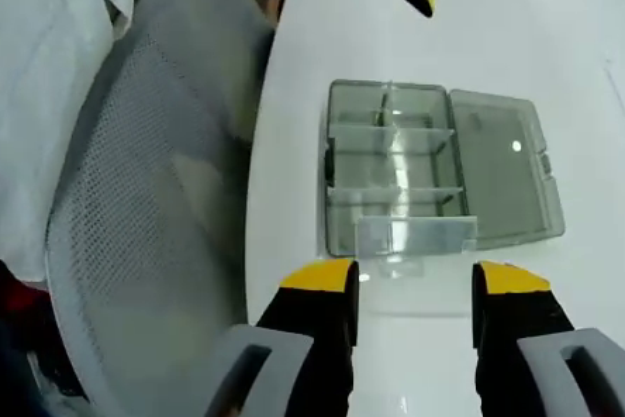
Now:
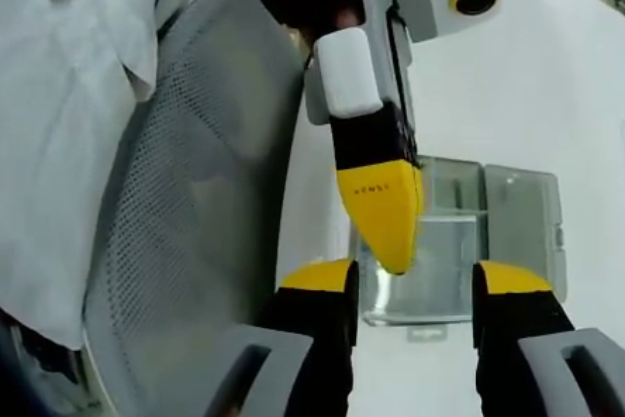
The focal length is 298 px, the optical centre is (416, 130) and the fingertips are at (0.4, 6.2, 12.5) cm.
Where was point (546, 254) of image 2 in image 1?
[535, 183]
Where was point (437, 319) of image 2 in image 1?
[415, 257]
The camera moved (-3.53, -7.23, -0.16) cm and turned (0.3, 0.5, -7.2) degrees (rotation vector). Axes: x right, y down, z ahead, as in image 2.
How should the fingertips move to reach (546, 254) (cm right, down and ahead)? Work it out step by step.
In image 1: (535, 183)
Lens distortion: too large to triangulate
Depth by eye ≈ 30.9 cm
Right of the camera ≈ 15.5 cm
Down from the camera ≈ 14.8 cm
Offset = (right, down, depth) - fingertips = (15.5, 14.8, 30.9) - (0.4, 6.2, 12.5) = (15.1, 8.6, 18.4) cm
Would closing now pinch that exact spot? no
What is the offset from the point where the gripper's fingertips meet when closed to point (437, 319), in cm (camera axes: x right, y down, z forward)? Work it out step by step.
In image 1: (415, 257)
Lens distortion: too large to triangulate
Depth by eye ≈ 23.0 cm
Right of the camera ≈ 1.8 cm
Down from the camera ≈ 17.0 cm
Offset = (right, down, depth) - fingertips = (1.8, 17.0, 23.0) - (0.4, 6.2, 12.5) = (1.4, 10.8, 10.5) cm
Would closing now pinch that exact spot? no
